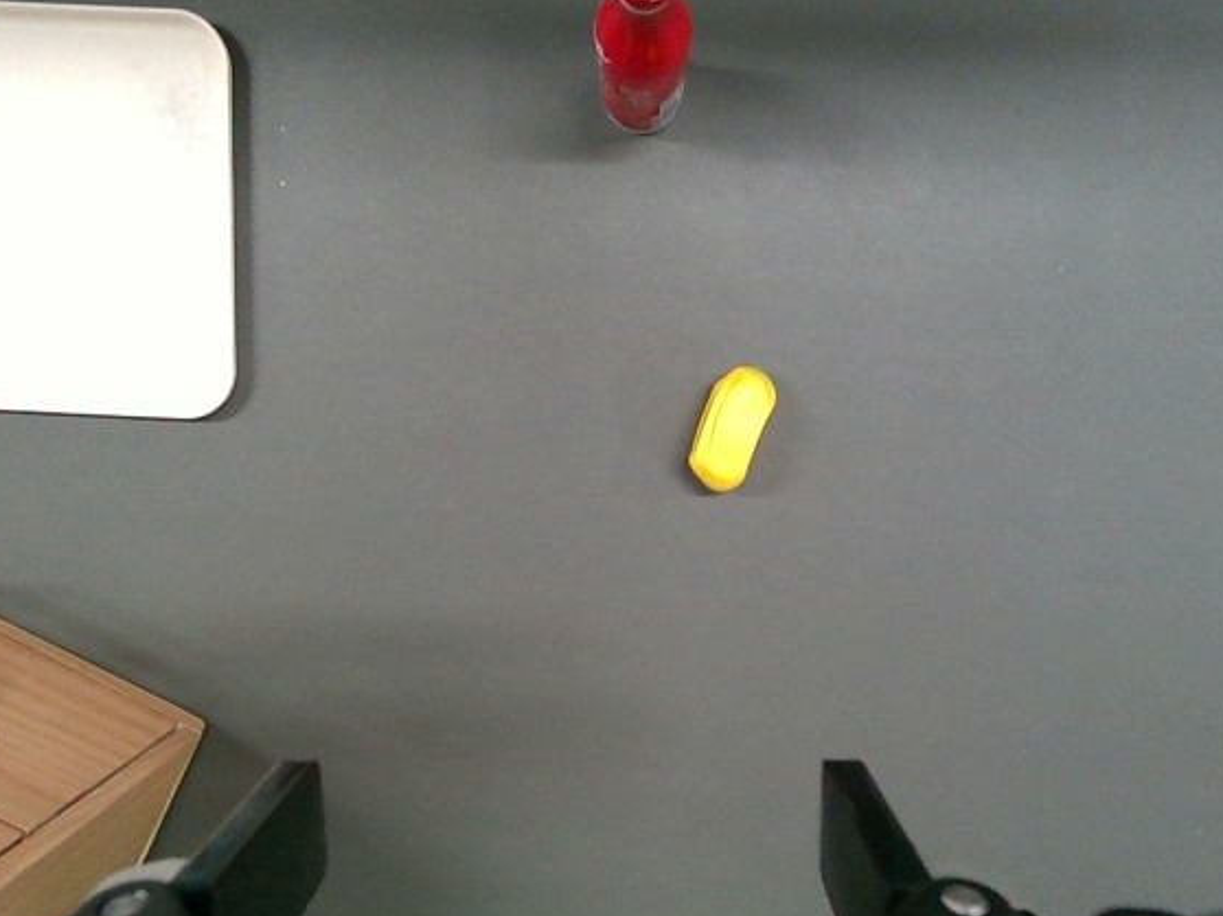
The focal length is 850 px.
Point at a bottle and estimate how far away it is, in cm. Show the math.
Pixel: (641, 20)
Edges: (597, 47), (689, 47)
Apparent size = 689 - 597 = 92 px
True size: about 4.8 cm
Distance from the camera = focal length * true size / apparent size = 850 * 4.8 / 92 = 44.3 cm
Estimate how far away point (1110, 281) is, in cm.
56.6
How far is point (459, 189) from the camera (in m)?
0.56
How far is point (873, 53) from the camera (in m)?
0.55
